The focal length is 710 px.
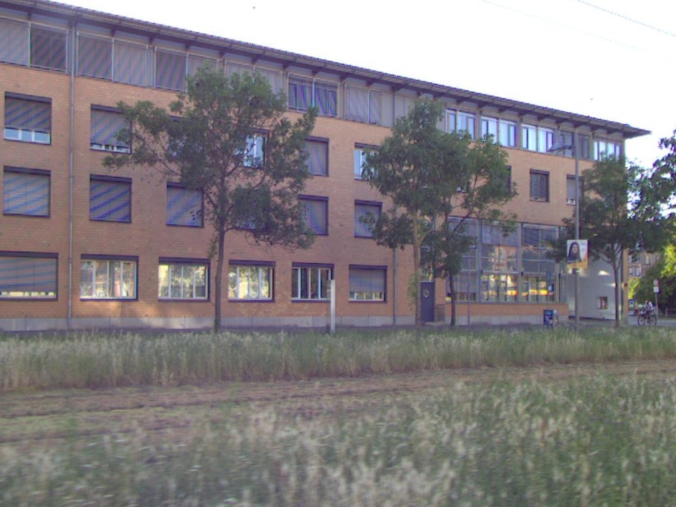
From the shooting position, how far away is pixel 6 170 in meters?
29.7

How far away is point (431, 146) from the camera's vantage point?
17.8 m

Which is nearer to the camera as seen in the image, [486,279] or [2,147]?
[2,147]

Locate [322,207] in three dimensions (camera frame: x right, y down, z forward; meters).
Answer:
(-0.93, -2.43, 39.39)

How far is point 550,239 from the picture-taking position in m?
43.6

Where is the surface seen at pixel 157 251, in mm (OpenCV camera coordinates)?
(-8754, -100, 33356)

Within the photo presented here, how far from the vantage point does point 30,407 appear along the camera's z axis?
8545mm

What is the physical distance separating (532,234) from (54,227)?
31.8 meters

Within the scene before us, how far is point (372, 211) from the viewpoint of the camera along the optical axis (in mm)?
41383

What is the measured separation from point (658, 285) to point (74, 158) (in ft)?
181

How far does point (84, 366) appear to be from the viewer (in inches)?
427

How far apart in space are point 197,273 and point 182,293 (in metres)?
1.37

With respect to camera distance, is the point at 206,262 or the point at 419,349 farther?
the point at 206,262

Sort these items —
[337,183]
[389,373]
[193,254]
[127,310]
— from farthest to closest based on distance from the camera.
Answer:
1. [337,183]
2. [193,254]
3. [127,310]
4. [389,373]

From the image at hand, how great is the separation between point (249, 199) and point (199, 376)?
13427mm

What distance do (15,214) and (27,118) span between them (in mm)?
4140

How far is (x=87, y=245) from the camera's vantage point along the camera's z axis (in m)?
31.4

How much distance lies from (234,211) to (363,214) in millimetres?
11030

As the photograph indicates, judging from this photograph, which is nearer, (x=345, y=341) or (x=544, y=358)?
(x=345, y=341)

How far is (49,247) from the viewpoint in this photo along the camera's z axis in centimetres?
3040

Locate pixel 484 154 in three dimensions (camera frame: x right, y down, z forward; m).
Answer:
(6.79, -4.46, 34.33)

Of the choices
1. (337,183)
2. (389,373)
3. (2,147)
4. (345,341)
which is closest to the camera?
(389,373)

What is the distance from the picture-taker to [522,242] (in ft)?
160
